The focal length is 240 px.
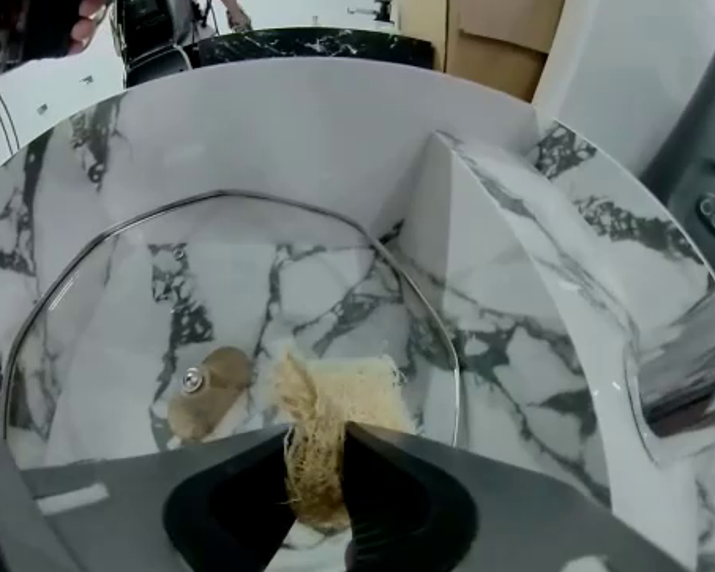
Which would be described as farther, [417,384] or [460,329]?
[417,384]

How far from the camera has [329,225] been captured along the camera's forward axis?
239mm

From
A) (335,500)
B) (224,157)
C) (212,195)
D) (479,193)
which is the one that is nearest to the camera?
(335,500)

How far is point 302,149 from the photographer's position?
0.573 ft

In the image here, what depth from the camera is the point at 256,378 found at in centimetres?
16.0

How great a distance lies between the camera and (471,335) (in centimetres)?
12.0

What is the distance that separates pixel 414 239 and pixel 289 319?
0.130 m

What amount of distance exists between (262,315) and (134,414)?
134 millimetres

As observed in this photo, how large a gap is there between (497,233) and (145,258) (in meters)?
0.317

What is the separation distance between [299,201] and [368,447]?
20.1 centimetres

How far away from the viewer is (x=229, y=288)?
20.5cm

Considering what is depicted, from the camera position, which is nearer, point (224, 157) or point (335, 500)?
point (335, 500)

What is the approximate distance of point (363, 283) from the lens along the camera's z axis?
23.4 cm

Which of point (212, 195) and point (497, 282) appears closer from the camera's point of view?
point (497, 282)

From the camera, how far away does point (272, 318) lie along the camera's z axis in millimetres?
194

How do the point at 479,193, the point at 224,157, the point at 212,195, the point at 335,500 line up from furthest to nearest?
1. the point at 212,195
2. the point at 224,157
3. the point at 479,193
4. the point at 335,500

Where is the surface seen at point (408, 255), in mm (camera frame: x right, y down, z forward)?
(48, -29, 226)

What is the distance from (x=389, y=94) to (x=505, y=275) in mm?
144

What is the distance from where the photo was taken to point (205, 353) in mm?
164

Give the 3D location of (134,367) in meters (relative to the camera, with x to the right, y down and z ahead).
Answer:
(-0.183, 0.064, 0.141)

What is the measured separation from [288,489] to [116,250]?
0.298 meters

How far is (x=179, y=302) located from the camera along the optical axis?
18.6 centimetres

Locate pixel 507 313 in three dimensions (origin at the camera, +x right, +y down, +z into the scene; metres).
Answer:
(0.065, 0.011, 0.095)
